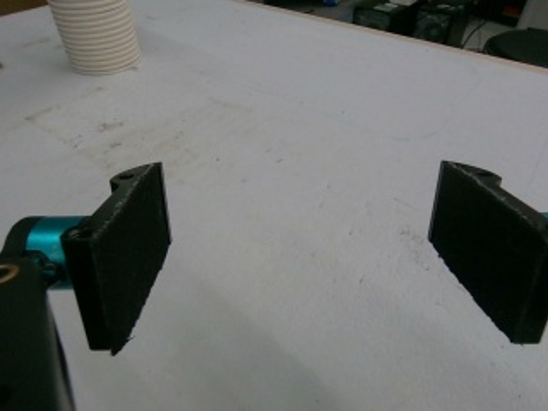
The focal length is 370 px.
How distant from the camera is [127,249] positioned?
0.280 ft

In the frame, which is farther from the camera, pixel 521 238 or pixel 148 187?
pixel 148 187

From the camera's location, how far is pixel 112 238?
0.08 metres

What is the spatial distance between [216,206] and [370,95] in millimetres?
192

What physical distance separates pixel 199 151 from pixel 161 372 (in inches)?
6.38

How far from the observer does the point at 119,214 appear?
82mm

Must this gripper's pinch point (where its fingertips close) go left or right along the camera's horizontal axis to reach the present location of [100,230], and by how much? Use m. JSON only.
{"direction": "left", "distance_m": 0.042}

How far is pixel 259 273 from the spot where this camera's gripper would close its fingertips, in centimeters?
8.9

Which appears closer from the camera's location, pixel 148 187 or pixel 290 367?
pixel 148 187

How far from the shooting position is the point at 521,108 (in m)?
0.32

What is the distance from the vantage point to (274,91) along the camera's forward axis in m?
0.34

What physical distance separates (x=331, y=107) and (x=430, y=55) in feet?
0.54

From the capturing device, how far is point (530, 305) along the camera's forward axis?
0.08 meters

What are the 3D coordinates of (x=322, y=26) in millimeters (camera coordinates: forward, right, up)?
(476, 62, 229)

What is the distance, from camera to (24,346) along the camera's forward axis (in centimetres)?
5.0

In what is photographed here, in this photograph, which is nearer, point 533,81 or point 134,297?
point 134,297

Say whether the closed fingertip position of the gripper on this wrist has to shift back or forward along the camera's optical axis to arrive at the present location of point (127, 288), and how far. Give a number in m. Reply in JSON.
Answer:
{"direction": "back", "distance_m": 0.028}

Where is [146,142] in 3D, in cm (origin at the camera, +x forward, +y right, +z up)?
(28.5, -9.8, 4.8)

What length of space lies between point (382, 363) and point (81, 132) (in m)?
0.27

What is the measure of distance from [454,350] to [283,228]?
10.5 centimetres

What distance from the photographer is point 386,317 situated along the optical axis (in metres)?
0.18

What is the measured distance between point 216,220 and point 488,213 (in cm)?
16.1

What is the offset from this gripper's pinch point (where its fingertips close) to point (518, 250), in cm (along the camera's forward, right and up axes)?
(-3.4, 4.3, -0.3)

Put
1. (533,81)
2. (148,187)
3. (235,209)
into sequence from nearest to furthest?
(148,187), (235,209), (533,81)

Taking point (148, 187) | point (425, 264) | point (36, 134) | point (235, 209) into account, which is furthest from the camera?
point (36, 134)

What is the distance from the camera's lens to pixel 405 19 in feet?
4.97

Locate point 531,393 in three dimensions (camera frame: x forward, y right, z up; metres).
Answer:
(0.151, 0.105, -0.076)
